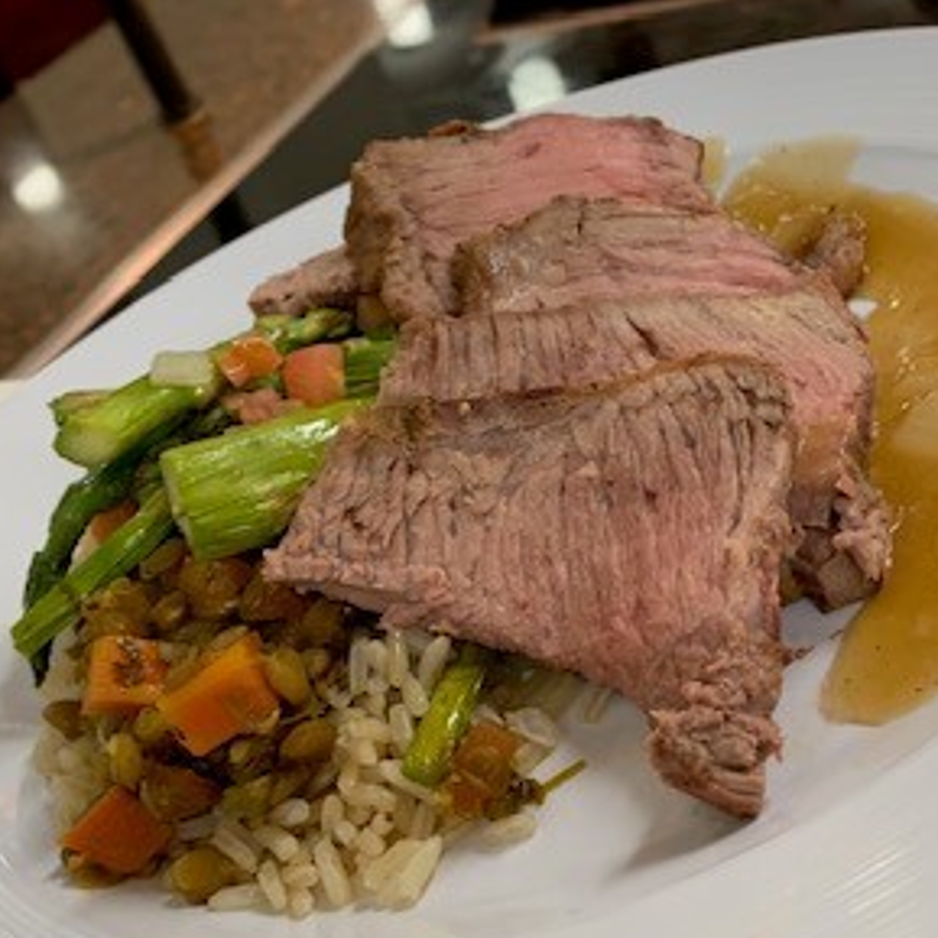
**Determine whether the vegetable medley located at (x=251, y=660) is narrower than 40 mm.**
no

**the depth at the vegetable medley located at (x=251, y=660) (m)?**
0.360 m

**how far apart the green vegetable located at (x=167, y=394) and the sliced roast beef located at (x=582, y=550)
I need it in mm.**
92 mm

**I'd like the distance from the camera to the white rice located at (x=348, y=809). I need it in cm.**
35.3 cm

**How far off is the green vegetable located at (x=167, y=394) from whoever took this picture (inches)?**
15.8 in

